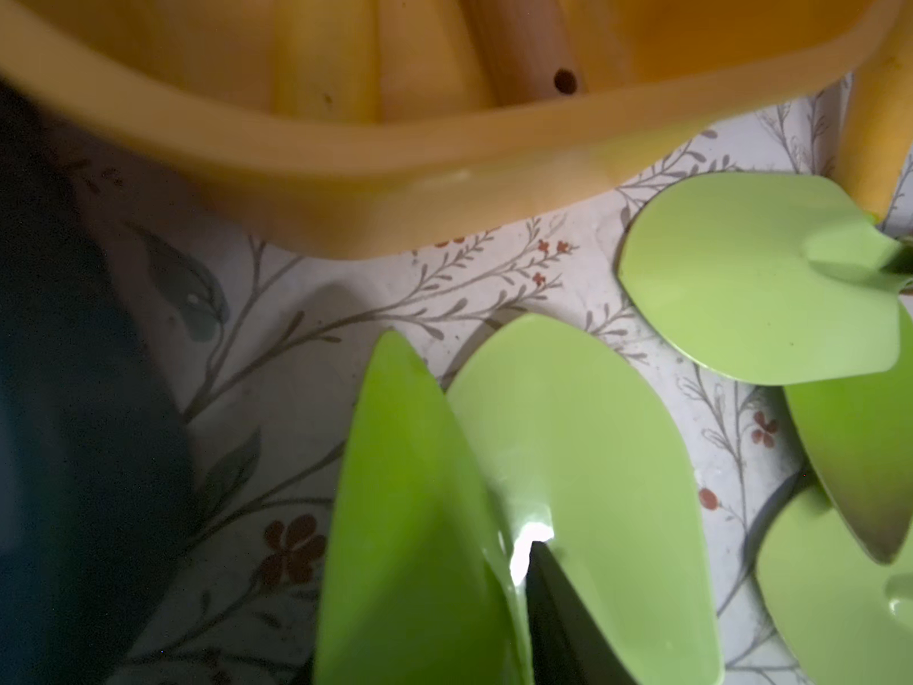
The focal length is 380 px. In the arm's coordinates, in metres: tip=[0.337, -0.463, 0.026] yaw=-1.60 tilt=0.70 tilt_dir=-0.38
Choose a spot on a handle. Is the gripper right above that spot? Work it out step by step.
Handle: at (896, 77)
Spot straight below the gripper: (453, 550)
Offset right in the picture ≈ 0.145 m
Offset up in the picture ≈ 0.137 m
Picture right, in the arm's axes = (cos(yaw), sin(yaw)) = (cos(-1.60), sin(-1.60)) = (-0.029, -1.000)
Picture up, in the arm's axes = (-sin(yaw), cos(yaw)) = (1.000, -0.029)
Move = offset right × picture right + offset up × picture up = 0.145 × (-0.029, -1.000) + 0.137 × (1.000, -0.029) = (0.133, -0.149) m
Goal = tip + move = (0.337, -0.463) + (0.133, -0.149) = (0.470, -0.612) m
Length of the move = √(0.133² + (-0.149)²) = 0.200 m
Lined up (within 0.02 m)? 0.200 ≥ 0.02, so no
